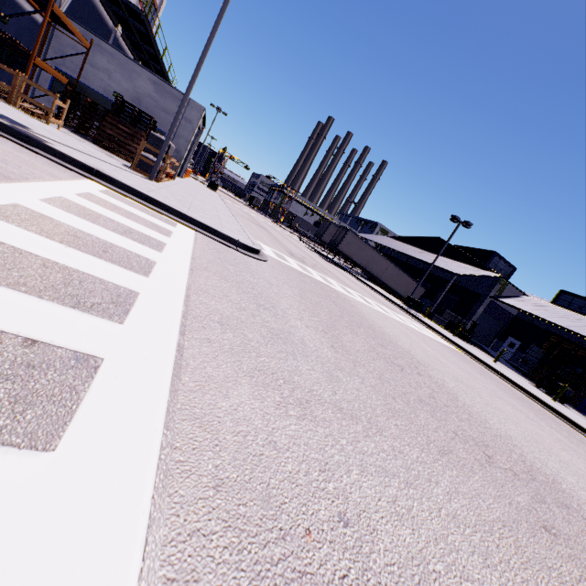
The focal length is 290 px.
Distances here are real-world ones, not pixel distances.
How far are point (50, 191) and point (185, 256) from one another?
246 centimetres

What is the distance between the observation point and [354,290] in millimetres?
18453

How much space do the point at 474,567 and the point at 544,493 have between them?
3.29m

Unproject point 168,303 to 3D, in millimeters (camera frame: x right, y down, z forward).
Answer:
(-1539, 131, 3635)

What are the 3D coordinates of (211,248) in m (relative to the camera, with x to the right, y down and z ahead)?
(-2.16, -1.18, 7.81)

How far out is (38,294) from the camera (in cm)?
252

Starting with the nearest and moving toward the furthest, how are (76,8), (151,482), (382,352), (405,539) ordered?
(151,482)
(405,539)
(382,352)
(76,8)

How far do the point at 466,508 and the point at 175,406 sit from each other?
9.99 ft

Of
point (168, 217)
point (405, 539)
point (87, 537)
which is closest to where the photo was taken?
point (87, 537)

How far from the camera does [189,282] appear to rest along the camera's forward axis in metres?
4.65

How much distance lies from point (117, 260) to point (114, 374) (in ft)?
7.78

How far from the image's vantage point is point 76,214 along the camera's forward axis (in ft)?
15.7

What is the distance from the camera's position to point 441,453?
380 cm

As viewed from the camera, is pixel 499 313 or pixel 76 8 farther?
pixel 499 313

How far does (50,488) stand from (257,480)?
3.72ft

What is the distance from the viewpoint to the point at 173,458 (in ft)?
5.90

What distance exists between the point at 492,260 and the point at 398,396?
126ft

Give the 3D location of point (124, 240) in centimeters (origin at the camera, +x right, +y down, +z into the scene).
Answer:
(-280, -88, 488)

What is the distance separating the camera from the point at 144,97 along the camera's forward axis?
57.9 ft

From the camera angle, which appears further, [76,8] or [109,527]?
[76,8]

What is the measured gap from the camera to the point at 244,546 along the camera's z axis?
156cm

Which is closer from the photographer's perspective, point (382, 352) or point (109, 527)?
point (109, 527)

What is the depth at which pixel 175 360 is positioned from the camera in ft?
8.79
